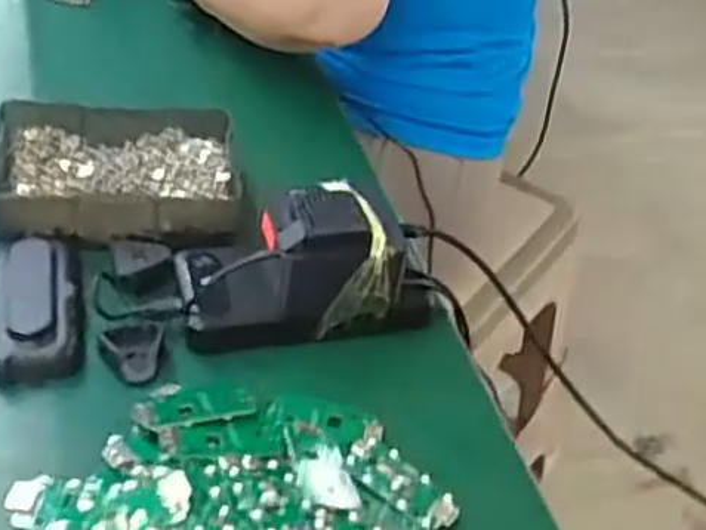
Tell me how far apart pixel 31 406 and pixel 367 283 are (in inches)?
7.84

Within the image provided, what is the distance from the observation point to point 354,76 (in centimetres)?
83.1

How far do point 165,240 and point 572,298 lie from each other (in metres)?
1.097

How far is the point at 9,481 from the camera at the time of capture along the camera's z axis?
0.477 m

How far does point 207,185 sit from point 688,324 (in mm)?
1228

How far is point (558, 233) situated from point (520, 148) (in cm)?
12.1

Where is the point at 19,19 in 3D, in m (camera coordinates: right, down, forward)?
(-0.300, -0.221, 0.849)

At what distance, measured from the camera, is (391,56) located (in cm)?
83.4

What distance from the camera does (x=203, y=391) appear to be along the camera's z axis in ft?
1.696

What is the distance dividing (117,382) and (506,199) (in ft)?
2.312

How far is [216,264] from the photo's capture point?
587 mm

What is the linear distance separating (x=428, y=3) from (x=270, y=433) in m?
0.466

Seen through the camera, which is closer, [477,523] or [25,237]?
[477,523]

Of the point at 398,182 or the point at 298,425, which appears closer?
the point at 298,425

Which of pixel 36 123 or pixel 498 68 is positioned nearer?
pixel 36 123

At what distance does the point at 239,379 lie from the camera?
0.533 meters

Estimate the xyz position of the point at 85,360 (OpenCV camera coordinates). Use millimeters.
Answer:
(-155, 55, 545)

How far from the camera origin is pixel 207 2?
826 mm

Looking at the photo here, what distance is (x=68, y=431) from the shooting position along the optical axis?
20.15 inches

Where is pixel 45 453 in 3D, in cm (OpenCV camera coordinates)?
(-16.3, 10.0, 49.7)

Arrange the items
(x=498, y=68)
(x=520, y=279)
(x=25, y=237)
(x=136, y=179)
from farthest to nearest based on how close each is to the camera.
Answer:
(x=520, y=279), (x=498, y=68), (x=136, y=179), (x=25, y=237)

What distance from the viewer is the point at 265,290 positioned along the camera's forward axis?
21.75 inches

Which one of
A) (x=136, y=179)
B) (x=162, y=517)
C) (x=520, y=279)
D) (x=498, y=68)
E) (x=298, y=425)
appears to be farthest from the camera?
(x=520, y=279)
